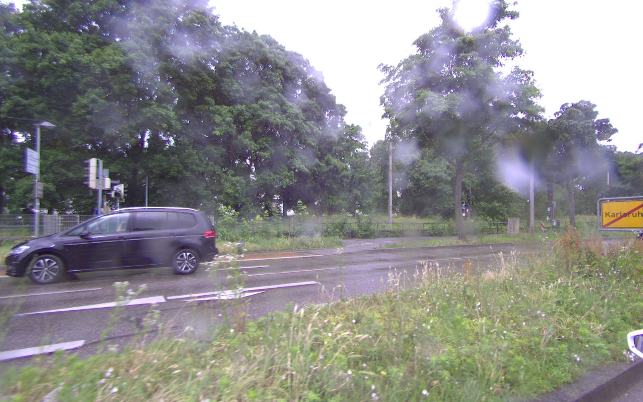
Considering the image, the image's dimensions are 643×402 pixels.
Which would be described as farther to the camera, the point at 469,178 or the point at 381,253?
the point at 469,178

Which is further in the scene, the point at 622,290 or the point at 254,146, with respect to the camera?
the point at 254,146

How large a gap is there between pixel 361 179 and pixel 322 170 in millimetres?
7004

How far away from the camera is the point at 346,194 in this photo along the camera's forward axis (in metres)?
38.5

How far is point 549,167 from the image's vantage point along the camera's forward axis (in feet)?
79.0

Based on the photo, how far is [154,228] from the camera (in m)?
8.06

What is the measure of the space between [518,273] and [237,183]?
2209 centimetres

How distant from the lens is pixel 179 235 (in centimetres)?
822

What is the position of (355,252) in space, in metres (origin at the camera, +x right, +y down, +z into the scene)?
(1.28, 1.93, 13.52)

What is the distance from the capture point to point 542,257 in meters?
7.70

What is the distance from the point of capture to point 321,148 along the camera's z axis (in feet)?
129

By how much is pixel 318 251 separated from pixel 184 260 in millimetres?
5955

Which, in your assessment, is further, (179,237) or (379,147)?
(379,147)

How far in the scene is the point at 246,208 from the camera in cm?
2794

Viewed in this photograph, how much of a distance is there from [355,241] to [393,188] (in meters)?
30.5

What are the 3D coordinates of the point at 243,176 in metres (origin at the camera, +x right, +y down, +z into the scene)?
(-7.43, -2.42, 30.34)

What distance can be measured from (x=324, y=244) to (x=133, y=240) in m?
8.67

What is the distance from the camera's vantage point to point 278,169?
3538 cm

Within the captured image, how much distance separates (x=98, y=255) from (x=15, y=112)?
19187 mm

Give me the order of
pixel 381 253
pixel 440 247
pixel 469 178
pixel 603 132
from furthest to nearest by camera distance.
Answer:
pixel 469 178, pixel 603 132, pixel 440 247, pixel 381 253

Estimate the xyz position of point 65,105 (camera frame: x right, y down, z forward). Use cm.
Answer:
(-1697, -622, 2165)

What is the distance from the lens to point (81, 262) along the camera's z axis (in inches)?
288

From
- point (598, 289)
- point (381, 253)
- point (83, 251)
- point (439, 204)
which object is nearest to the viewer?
point (598, 289)
